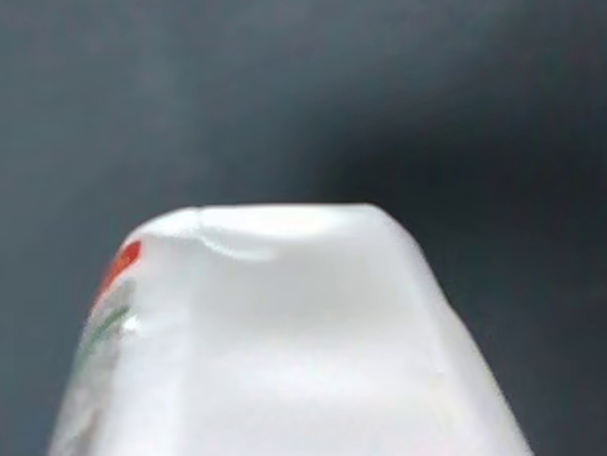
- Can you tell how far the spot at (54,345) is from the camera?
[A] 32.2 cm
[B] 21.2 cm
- [A] 32.2 cm
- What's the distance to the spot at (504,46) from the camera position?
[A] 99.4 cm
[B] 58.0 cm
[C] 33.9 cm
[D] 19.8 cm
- [C] 33.9 cm
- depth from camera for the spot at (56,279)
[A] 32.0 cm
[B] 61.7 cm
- [A] 32.0 cm
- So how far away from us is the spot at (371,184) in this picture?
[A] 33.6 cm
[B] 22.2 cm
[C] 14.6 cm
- [A] 33.6 cm
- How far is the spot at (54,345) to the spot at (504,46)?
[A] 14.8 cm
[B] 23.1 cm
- [A] 14.8 cm
